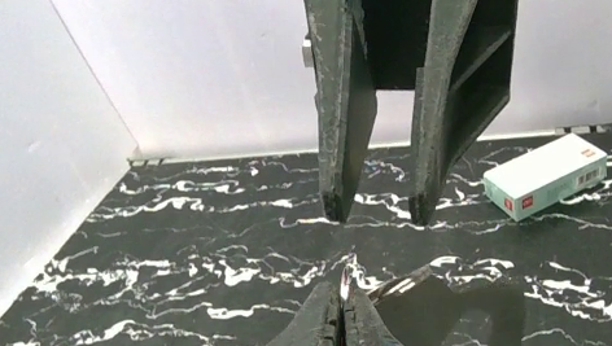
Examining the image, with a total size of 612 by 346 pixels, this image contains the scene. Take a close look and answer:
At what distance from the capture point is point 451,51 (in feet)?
0.481

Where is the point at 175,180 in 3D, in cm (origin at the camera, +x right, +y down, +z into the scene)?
(-18.5, 1.3, 82.4)

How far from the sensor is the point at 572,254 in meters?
0.496

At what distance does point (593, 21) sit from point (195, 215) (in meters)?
0.534

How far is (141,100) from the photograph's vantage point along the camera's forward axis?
887 millimetres

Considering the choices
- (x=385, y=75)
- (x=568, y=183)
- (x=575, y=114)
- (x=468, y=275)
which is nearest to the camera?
(x=385, y=75)

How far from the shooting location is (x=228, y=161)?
2.724 feet

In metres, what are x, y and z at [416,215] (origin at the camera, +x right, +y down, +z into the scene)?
(0.030, 0.011, 0.148)

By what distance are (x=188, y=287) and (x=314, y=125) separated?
320mm

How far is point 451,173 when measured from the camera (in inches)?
25.68

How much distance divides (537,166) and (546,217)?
0.055 metres

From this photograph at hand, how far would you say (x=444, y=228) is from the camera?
22.73 inches

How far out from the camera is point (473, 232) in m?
0.559

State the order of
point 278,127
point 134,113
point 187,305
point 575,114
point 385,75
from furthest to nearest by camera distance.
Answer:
point 134,113 → point 278,127 → point 575,114 → point 187,305 → point 385,75

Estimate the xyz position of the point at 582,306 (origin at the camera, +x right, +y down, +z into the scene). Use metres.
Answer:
(0.233, 0.111, 0.445)

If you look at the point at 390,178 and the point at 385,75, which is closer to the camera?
the point at 385,75

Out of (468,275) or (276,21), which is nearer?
(468,275)

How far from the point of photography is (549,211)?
552mm

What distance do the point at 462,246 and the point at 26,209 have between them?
54.9cm

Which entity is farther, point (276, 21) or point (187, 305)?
point (276, 21)

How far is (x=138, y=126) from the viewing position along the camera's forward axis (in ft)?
3.024

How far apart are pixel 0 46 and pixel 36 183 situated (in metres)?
0.174

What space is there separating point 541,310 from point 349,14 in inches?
15.11
